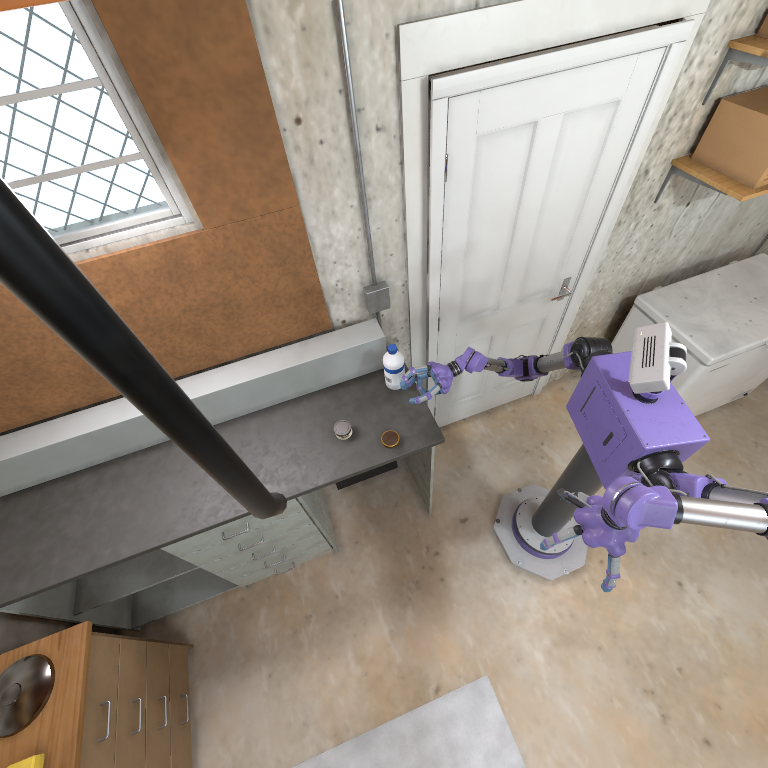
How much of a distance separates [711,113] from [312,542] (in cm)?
260.0

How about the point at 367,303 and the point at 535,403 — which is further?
the point at 535,403

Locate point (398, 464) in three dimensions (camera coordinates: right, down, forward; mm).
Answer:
(98, 542, 2628)

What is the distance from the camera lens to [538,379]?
272.9 centimetres

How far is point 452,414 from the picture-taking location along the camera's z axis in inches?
105.56

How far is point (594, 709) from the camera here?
1819 millimetres

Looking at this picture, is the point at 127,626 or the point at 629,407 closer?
the point at 629,407

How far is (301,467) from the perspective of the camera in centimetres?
157.5

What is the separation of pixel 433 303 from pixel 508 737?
79.11 inches

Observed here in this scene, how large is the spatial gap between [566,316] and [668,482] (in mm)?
1382

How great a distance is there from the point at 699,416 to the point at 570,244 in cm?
175.4

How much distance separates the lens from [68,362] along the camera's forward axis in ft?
4.63

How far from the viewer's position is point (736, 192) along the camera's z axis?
151.6 centimetres

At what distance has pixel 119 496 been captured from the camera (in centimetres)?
156.4

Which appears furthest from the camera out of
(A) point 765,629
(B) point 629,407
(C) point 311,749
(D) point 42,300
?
(A) point 765,629

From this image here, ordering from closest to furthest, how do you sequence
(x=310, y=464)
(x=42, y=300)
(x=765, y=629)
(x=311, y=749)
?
(x=42, y=300) → (x=310, y=464) → (x=311, y=749) → (x=765, y=629)

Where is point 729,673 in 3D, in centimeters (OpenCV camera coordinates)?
(164.2, 137.6, 185.6)

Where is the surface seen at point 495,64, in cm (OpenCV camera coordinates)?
(32.4, -92.7, 113.3)

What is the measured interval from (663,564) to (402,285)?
6.838 feet

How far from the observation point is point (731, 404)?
2.69 m

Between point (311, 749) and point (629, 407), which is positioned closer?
point (629, 407)

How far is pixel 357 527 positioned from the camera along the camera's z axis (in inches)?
94.57

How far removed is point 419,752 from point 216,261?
7.416 ft
